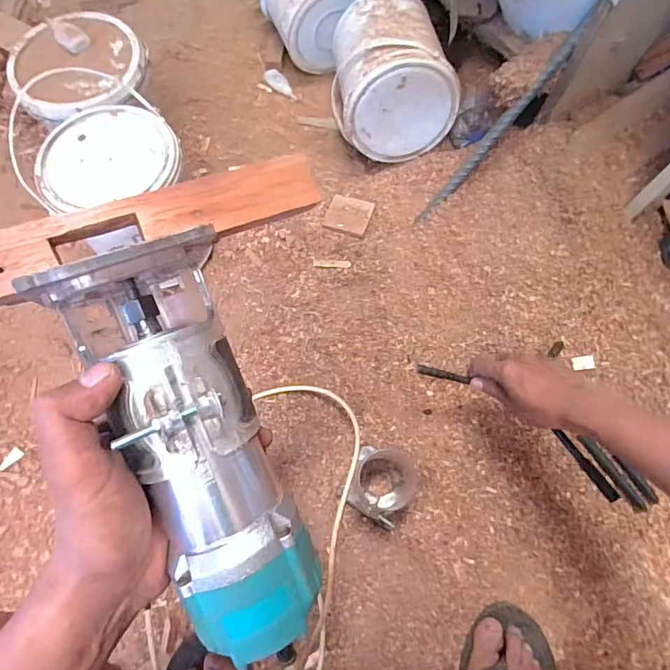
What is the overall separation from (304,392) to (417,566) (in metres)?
0.281

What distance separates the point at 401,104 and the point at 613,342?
1.628 feet

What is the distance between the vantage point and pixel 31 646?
198 millimetres

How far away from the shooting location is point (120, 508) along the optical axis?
20.4cm

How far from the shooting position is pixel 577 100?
2.408ft

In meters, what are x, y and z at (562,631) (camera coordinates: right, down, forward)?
(0.290, 0.378, 0.588)

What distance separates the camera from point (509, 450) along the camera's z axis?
2.167ft

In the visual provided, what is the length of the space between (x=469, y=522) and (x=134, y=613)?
50.0 centimetres

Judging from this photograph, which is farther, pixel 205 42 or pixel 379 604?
pixel 205 42

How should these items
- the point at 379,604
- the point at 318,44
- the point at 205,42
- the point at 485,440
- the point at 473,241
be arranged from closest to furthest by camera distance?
the point at 379,604 → the point at 485,440 → the point at 473,241 → the point at 318,44 → the point at 205,42

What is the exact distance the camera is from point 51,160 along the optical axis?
58.4 centimetres

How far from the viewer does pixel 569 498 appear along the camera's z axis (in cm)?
63.9

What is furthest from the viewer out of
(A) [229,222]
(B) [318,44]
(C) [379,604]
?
(B) [318,44]

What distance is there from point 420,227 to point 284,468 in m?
0.432

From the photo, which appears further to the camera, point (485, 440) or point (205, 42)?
point (205, 42)

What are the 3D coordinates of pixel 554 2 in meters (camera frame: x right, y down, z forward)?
(0.301, -0.456, 0.635)

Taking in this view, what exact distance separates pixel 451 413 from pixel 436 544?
0.180 m

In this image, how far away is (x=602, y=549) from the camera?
2.037 ft

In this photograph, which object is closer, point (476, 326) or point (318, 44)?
point (476, 326)

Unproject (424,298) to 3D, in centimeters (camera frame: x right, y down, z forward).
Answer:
(14.2, -5.8, 73.4)

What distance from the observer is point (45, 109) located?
654mm

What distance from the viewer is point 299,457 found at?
2.157 ft

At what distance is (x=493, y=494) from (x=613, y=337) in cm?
31.5
